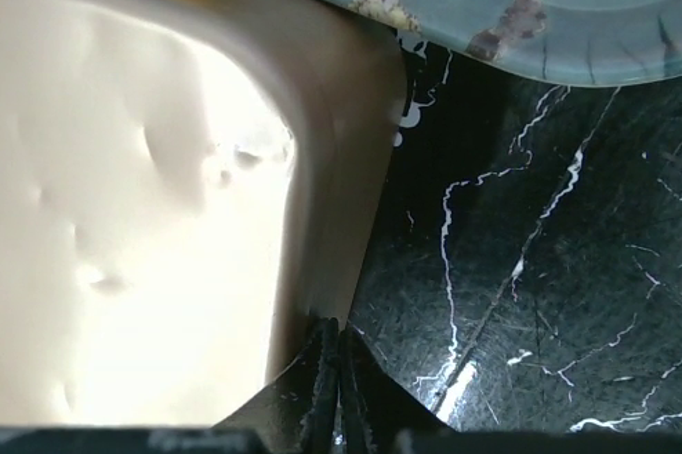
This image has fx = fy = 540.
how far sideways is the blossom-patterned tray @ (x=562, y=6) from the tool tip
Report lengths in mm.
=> For the blossom-patterned tray @ (x=562, y=6): 46 mm to the right.
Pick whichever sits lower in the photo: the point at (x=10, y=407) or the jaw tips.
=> In the photo, the point at (x=10, y=407) appears lower than the jaw tips.
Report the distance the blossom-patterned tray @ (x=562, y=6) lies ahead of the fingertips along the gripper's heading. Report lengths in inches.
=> About 1.1 in along the axis.
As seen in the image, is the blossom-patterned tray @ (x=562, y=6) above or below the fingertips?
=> The blossom-patterned tray @ (x=562, y=6) appears above the fingertips in the image.
